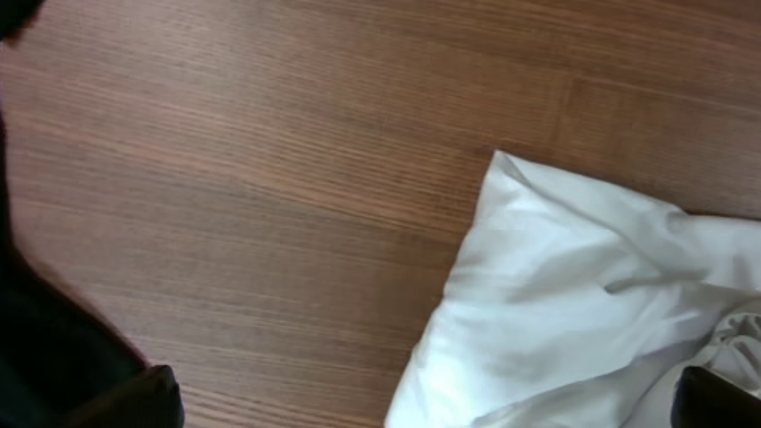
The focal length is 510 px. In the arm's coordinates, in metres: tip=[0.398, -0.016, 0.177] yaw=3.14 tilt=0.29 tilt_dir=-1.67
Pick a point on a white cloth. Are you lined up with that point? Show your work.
White cloth: pixel (610, 290)
Where the gripper would land: (420, 216)
Error right in the picture ~ 0.110 m
Error up in the picture ~ -0.043 m
Picture right, in the arm's axes = (cos(yaw), sin(yaw)) = (cos(3.14), sin(3.14)) = (-1.000, 0.002)
Picture up, in the arm's axes = (-sin(yaw), cos(yaw)) = (-0.002, -1.000)
Move = error right * picture right + error up * picture up = 0.110 * (-1.000, 0.002) + (-0.043) * (-0.002, -1.000) = (-0.110, 0.043) m
New position = tip + move = (0.398, -0.016) + (-0.110, 0.043) = (0.288, 0.027) m
Distance to move = sqrt((-0.110)**2 + 0.043**2) = 0.118 m
Lined up (within 0.02 m)? 0.118 >= 0.02, so no
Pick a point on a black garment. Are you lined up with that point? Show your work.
Black garment: pixel (27, 357)
Where the gripper would land: (420, 216)
Error right in the picture ~ -0.203 m
Error up in the picture ~ -0.070 m
Picture right, in the arm's axes = (cos(yaw), sin(yaw)) = (cos(3.14), sin(3.14)) = (-1.000, 0.002)
Picture up, in the arm's axes = (-sin(yaw), cos(yaw)) = (-0.002, -1.000)
Move = error right * picture right + error up * picture up = -0.203 * (-1.000, 0.002) + (-0.070) * (-0.002, -1.000) = (0.203, 0.070) m
New position = tip + move = (0.398, -0.016) + (0.203, 0.070) = (0.601, 0.054) m
Distance to move = sqrt(0.203**2 + 0.070**2) = 0.215 m
Lined up (within 0.02 m)? 0.215 >= 0.02, so no
